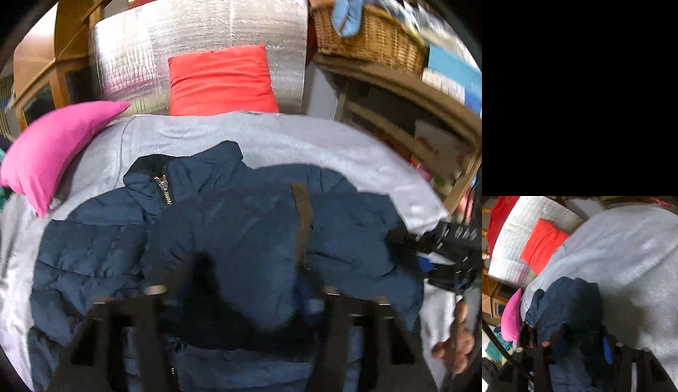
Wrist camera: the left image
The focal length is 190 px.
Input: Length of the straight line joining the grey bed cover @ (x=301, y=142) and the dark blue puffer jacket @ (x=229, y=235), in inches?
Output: 12.4
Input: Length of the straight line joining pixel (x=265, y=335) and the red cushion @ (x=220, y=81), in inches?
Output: 27.5
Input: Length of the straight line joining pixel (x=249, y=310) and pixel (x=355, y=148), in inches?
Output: 18.1
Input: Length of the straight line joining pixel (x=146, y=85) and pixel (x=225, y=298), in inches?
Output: 35.1
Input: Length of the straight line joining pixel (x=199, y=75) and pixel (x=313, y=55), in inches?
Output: 21.1
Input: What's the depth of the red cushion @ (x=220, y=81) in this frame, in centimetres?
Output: 54.7
